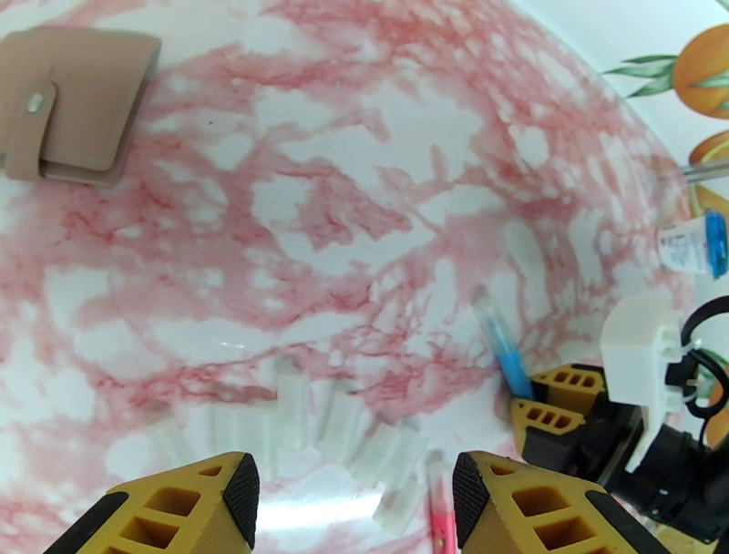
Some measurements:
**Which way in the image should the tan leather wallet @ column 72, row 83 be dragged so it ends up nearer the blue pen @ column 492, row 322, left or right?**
Right

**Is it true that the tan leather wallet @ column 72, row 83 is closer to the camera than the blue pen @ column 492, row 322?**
Yes

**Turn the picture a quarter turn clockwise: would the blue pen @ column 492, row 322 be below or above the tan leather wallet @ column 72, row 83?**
Below

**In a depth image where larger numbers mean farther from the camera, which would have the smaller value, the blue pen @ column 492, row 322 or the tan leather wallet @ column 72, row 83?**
The tan leather wallet

